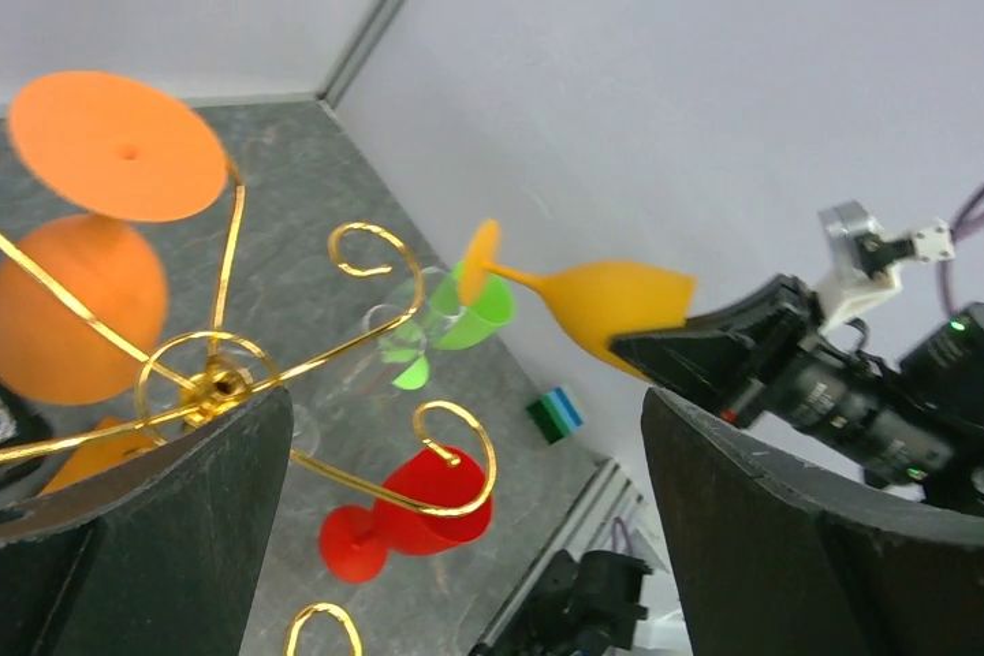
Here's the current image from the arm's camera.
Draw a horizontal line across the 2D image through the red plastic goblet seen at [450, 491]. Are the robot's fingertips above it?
Yes.
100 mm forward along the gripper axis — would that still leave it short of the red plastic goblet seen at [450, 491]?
Yes.
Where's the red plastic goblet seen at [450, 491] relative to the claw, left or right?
Left.
